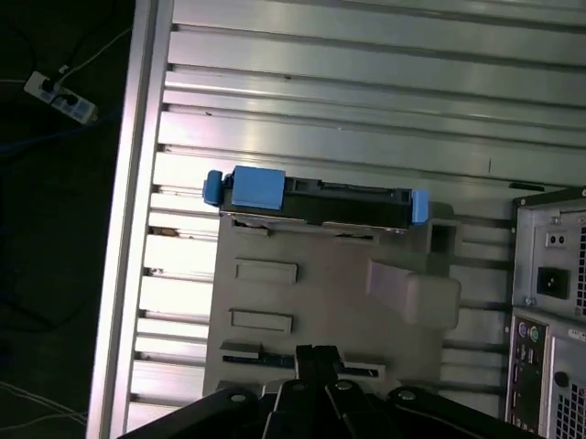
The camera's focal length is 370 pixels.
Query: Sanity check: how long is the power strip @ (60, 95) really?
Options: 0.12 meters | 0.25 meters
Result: 0.25 meters
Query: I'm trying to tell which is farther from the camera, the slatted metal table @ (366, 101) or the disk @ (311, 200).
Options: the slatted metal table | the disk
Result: the slatted metal table
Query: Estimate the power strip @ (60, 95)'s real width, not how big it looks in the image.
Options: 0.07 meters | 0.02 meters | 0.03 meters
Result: 0.07 meters
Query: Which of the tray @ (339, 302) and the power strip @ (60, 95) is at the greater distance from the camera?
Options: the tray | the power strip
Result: the power strip
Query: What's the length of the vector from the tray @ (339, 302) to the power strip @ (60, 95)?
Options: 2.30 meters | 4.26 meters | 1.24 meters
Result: 1.24 meters
